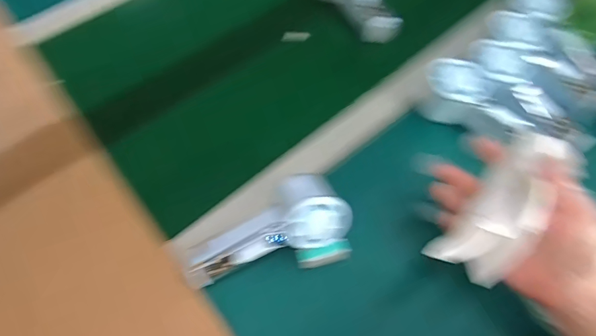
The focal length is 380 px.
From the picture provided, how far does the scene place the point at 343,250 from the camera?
37.7 centimetres

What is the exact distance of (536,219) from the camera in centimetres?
30.2

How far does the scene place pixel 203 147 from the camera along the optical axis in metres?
0.66

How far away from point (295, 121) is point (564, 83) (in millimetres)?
391

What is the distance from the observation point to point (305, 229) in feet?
1.18

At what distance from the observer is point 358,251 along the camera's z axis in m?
0.40

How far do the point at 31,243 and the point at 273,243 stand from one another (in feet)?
1.05

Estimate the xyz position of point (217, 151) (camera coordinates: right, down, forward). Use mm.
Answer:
(-142, -28, 665)

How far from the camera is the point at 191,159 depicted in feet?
2.14

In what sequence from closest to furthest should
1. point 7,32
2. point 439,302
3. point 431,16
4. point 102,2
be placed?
point 439,302 < point 7,32 < point 102,2 < point 431,16

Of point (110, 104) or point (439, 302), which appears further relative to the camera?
point (110, 104)

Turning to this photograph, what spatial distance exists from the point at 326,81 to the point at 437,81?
0.826 ft

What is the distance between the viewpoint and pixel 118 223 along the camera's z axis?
557 mm

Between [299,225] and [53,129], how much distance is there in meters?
0.39

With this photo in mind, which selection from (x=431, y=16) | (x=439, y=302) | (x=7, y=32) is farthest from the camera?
(x=431, y=16)

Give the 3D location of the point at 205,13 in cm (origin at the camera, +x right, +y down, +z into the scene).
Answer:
(-15.6, -25.9, 63.4)

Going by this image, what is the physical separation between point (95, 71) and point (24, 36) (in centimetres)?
9.5

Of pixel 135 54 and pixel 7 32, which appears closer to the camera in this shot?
pixel 7 32

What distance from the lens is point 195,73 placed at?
2.127 feet

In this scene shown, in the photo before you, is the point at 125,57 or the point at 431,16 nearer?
the point at 125,57

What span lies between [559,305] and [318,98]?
45.3 cm

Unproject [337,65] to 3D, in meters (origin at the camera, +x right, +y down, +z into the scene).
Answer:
(0.065, -0.171, 0.630)

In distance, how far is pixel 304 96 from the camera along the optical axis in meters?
0.66
